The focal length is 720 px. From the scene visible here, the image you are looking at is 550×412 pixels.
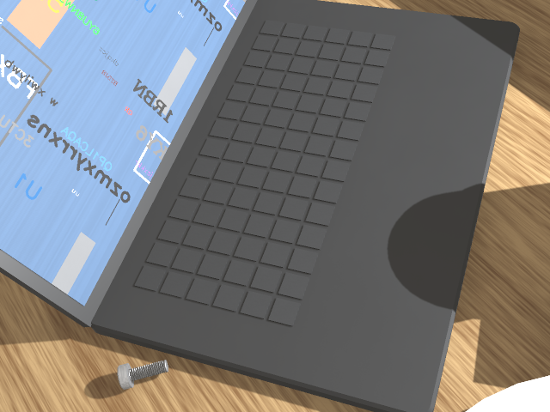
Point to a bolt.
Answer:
[139,372]

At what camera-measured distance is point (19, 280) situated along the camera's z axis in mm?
437

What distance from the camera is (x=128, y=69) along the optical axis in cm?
51.7

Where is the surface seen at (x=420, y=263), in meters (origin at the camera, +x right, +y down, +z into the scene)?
(0.092, 0.037, 0.458)

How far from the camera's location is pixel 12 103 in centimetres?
44.9

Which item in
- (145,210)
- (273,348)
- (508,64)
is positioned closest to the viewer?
(273,348)

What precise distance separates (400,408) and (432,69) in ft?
0.88

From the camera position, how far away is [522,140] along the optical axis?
51.7cm

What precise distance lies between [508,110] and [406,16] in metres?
0.12

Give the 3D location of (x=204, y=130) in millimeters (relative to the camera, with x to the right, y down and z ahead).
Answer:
(-54, -58, 550)

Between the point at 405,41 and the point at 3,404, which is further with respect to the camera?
the point at 405,41

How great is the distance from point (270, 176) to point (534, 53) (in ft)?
0.77

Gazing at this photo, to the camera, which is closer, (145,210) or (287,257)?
(287,257)

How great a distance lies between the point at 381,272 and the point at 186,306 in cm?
12.7

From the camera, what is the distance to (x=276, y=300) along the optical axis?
0.46 metres

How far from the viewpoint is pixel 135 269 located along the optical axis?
0.49m

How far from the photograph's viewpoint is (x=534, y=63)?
1.829ft

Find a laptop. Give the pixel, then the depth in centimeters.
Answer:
(253,180), 51.4 centimeters

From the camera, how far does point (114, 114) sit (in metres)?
0.50
